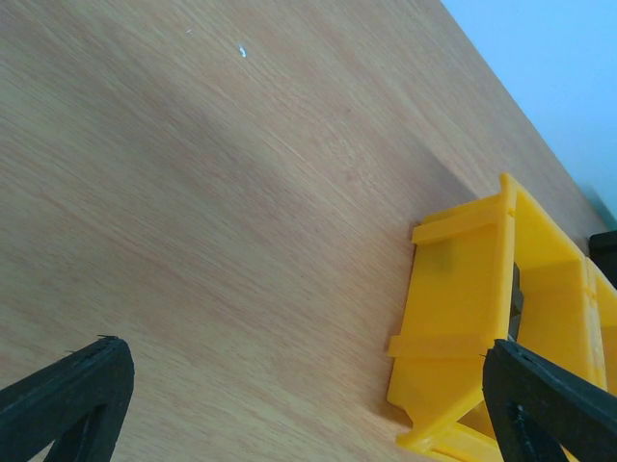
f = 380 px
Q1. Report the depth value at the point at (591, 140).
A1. 52.3cm

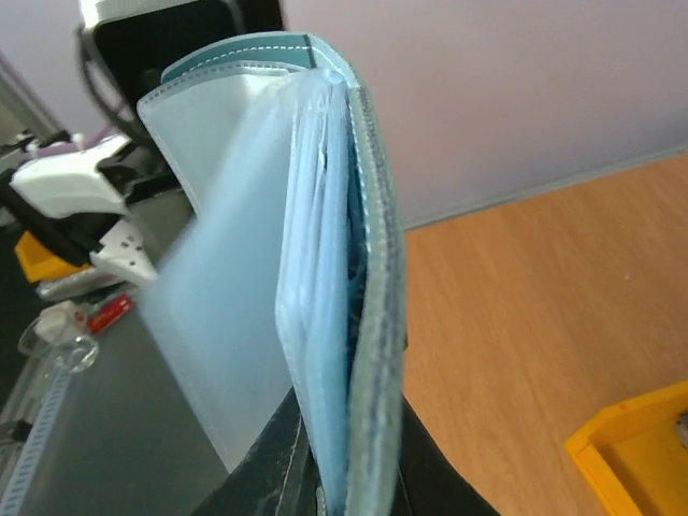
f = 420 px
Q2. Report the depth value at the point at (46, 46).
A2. 55.6cm

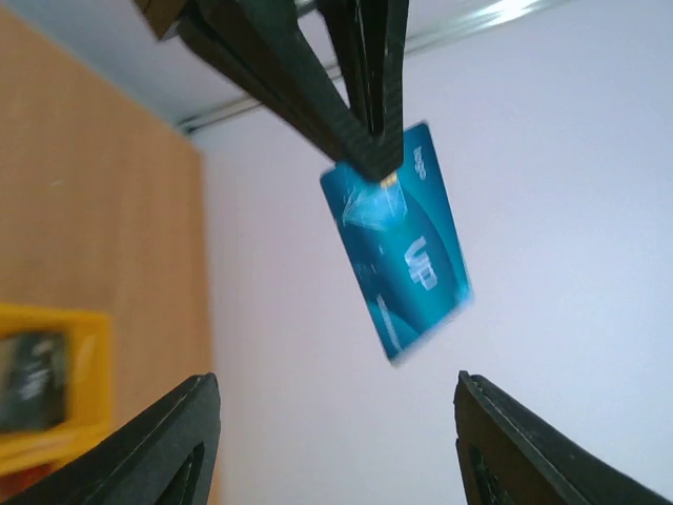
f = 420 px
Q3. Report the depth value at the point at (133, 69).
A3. 69.7cm

